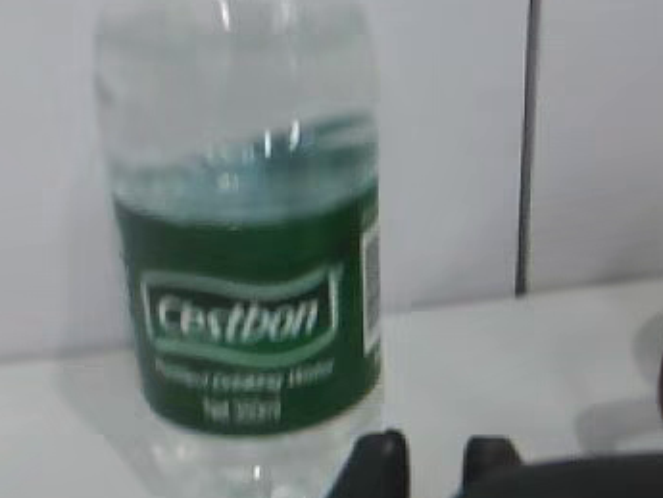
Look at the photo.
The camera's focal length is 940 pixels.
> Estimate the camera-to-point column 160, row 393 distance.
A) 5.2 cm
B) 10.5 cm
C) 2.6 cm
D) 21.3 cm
D
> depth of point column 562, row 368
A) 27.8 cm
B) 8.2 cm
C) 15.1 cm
A
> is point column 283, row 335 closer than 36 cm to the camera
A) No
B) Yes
B
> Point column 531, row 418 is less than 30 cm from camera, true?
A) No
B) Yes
B
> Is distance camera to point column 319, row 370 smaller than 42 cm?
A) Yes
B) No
A
